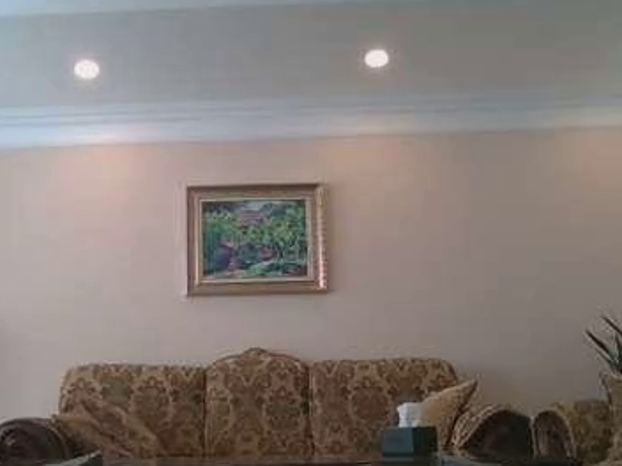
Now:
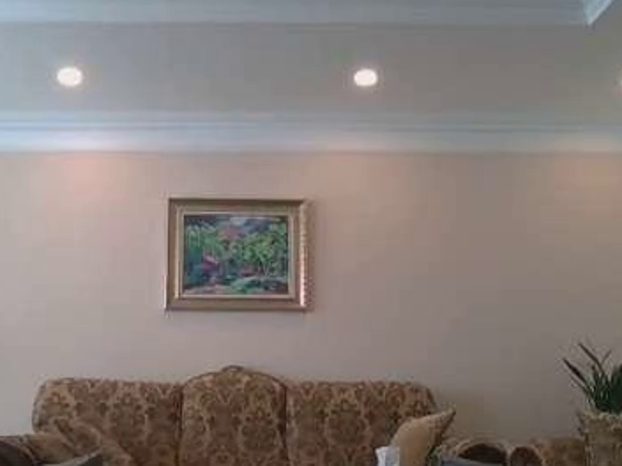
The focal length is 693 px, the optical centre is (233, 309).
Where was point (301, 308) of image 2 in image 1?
[320, 289]
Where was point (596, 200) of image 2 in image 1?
[613, 173]
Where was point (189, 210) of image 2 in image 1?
[207, 198]
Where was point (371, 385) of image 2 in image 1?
[393, 362]
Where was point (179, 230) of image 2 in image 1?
[198, 217]
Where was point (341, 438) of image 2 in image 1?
[365, 414]
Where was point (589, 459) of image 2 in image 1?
[613, 418]
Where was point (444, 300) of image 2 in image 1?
[463, 278]
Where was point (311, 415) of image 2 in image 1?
[334, 393]
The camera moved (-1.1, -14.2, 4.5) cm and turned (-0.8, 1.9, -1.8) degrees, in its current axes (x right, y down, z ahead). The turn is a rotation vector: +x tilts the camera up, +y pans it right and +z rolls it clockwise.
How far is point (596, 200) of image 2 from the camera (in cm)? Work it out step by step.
In image 1: (613, 173)
Lens distortion: small
Corrected for the turn = (613, 173) rotated by (0.8, -1.9, 1.8) degrees = (589, 177)
Parallax in y = 177 - 200 = -23 px
Pixels from centre = 177 - 309 = -132 px
Depth = (focal length · move down - pixels from centre · move ahead) / parallax = (693 · (-14.2) - (-132) · 4.5) / (-23) = (-9840.6 - (-594)) / (-23) = -9246.6 / (-23) = 402.0 cm
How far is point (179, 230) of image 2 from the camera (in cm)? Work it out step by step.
In image 1: (198, 217)
Lens distortion: small
Corrected for the turn = (198, 217) rotated by (0.8, -1.9, 1.8) degrees = (178, 206)
Parallax in y = 206 - 230 = -24 px
Pixels from centre = 206 - 309 = -103 px
Depth = (focal length · move down - pixels from centre · move ahead) / parallax = (693 · (-14.2) - (-103) · 4.5) / (-24) = (-9840.6 - (-463.5)) / (-24) = -9377.1 / (-24) = 390.7 cm
